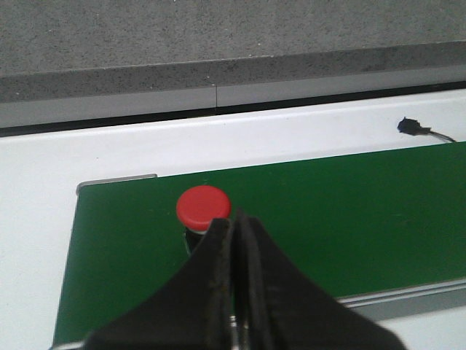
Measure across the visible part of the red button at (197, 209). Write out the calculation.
Physical size ≈ 3.8 cm
Edges: (180, 220), (224, 192)
Size in the image = √((224 - 180)² + (220 - 192)²) = 52 px
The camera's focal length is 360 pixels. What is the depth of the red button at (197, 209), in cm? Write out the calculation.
Distance from the camera = focal length · physical size / size in the image = 360 · 3.8 / 52 = 26.3 cm
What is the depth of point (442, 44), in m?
0.507
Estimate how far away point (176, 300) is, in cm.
6.9
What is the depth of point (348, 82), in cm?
54.7
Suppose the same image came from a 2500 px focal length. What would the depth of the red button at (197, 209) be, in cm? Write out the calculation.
Distance from the camera = focal length · physical size / size in the image = 2500 · 3.8 / 52 = 182.7 cm
